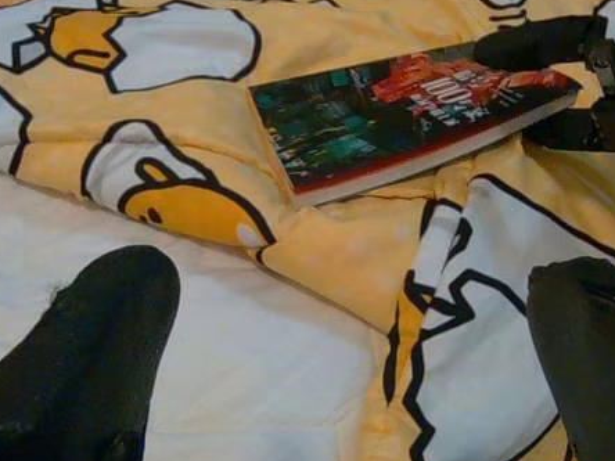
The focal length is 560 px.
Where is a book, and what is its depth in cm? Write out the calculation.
Location: (358, 129)
Endpoints: (274, 147), (574, 81)
Apparent size = sqrt((574 - 274)**2 + (147 - 81)**2) = 307 px
Actual size ~ 20.4 cm
Distance from the camera = focal length * actual size / apparent size = 560 * 20.4 / 307 = 37.2 cm
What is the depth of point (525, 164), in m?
0.360
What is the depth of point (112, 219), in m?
0.380
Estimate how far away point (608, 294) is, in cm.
8.1
